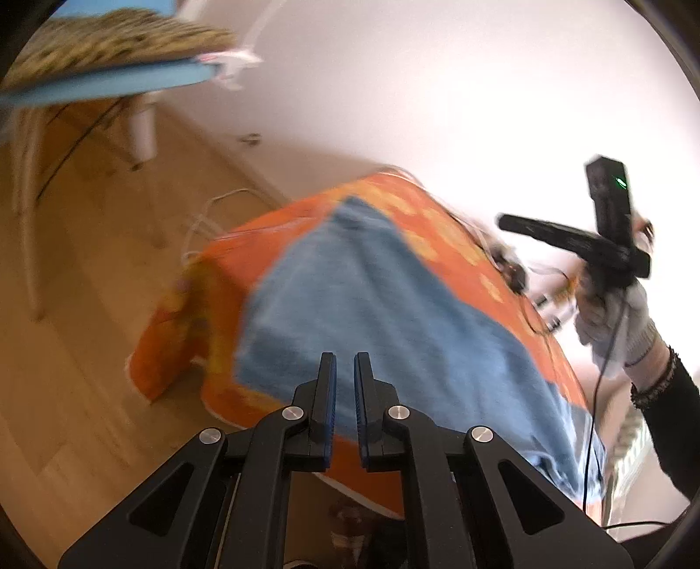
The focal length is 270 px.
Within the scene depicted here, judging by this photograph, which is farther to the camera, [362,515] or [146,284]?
[146,284]

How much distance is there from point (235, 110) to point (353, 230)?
869mm

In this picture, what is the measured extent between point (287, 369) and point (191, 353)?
0.926ft

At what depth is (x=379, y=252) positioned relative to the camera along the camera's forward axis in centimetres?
24.7

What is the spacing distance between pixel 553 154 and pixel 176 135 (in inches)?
49.95

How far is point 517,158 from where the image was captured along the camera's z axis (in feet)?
1.740

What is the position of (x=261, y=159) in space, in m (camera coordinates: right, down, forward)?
(-0.290, -0.447, 0.818)

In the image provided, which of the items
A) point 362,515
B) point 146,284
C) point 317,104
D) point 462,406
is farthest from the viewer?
point 317,104

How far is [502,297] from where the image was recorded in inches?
19.29

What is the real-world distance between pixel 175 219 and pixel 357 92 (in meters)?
0.599

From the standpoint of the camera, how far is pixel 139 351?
0.250 m

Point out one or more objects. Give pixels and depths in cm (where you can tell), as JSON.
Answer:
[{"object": "pants", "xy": [385, 315], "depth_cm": 21.0}, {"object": "orange-covered table", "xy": [438, 219]}]

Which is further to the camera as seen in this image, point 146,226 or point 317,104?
point 317,104

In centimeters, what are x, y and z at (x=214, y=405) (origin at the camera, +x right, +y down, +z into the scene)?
(-18.5, 16.3, 32.1)

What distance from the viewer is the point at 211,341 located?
24.9cm

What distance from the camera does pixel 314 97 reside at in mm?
648

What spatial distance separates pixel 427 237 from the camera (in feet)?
1.423

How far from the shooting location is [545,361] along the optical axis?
46.4cm
